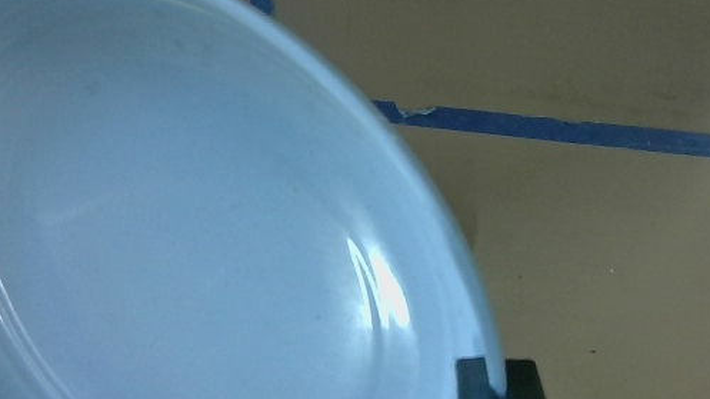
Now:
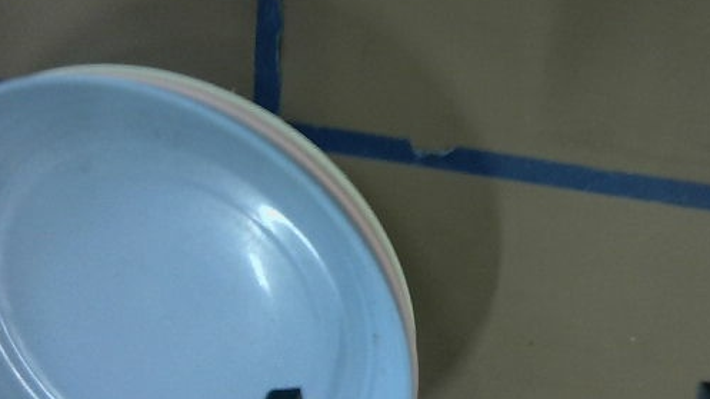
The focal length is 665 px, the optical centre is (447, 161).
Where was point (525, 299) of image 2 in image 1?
[510, 240]
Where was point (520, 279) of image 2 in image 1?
[505, 222]
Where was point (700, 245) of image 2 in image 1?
[667, 185]
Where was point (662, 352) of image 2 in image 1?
[639, 283]
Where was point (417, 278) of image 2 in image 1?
hidden
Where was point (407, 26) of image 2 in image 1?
[384, 1]
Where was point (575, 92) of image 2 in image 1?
[539, 52]
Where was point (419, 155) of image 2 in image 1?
[404, 115]
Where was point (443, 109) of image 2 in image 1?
[422, 74]
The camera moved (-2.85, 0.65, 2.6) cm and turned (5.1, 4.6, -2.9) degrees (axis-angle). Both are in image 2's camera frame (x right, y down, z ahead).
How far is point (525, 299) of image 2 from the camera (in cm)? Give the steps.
In image 1: (510, 240)
Lens distortion: small
Corrected for the turn = (510, 240) rotated by (-5.1, -4.6, 2.9) degrees = (451, 302)
Shift in x = 451 - 525 = -74 px
Pixels from centre = 451 - 447 = 4 px
Depth = (focal length * move right - pixels from centre * move ahead) / shift = (665 * (-2.85) - 4 * 2.6) / (-74) = (-1895.25 - 10.4) / (-74) = -1905.65 / (-74) = 25.8 cm
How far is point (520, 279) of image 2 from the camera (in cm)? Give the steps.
In image 1: (505, 222)
Lens distortion: small
Corrected for the turn = (505, 222) rotated by (-5.1, -4.6, 2.9) degrees = (447, 284)
Shift in x = 447 - 520 = -73 px
Pixels from centre = 447 - 447 = 0 px
Depth = (focal length * move right - pixels from centre * move ahead) / shift = (665 * (-2.85) - 0 * 2.6) / (-73) = (-1895.25 - 0) / (-73) = -1895.25 / (-73) = 26.0 cm
